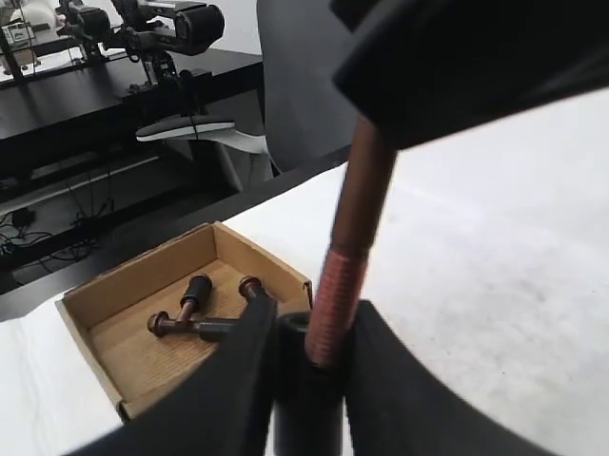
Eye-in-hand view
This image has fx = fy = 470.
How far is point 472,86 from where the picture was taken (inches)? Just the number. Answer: 2.8
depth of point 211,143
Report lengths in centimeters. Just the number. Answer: 216.5
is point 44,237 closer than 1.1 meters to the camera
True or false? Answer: false
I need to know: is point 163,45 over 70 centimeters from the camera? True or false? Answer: true
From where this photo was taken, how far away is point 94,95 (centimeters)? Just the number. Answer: 134.7
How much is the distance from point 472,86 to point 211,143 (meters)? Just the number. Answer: 2.161
